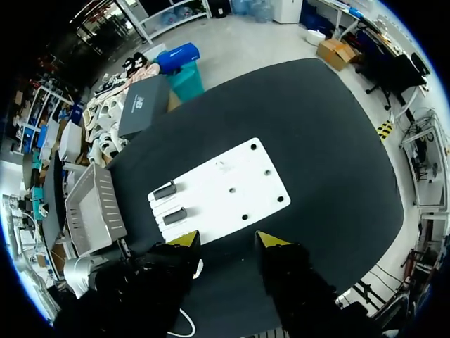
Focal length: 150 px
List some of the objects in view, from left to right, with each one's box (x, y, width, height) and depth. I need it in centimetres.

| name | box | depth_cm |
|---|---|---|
| white shoe | [98, 132, 19, 26] | 60.6 |
| white shoe | [105, 93, 21, 30] | 62.0 |
| white shoe | [110, 123, 19, 29] | 62.3 |
| white board with holes | [148, 138, 142, 106] | 30.2 |
| blue container | [157, 43, 43, 31] | 82.5 |
| teal bin | [167, 61, 38, 42] | 96.6 |

